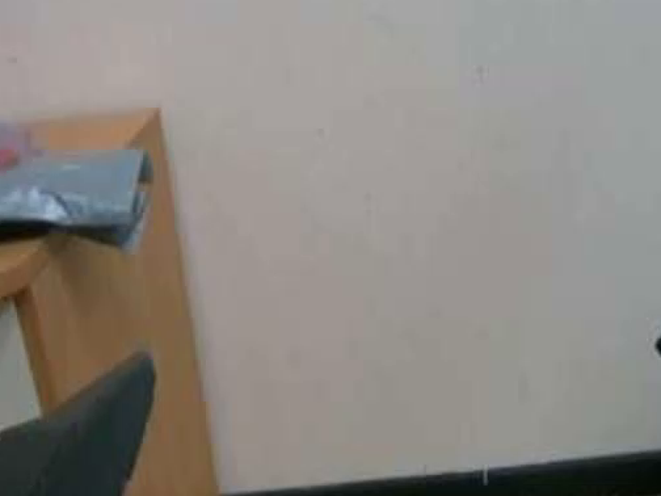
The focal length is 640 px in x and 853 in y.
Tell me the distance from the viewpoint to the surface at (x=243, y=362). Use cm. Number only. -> 80.7
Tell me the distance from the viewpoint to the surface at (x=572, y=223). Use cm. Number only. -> 75.3
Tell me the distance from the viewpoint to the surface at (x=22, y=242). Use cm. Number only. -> 42.6
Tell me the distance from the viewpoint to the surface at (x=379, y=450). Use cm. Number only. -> 85.2
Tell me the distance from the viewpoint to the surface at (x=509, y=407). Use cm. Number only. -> 83.2
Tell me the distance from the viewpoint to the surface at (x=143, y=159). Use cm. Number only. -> 47.1
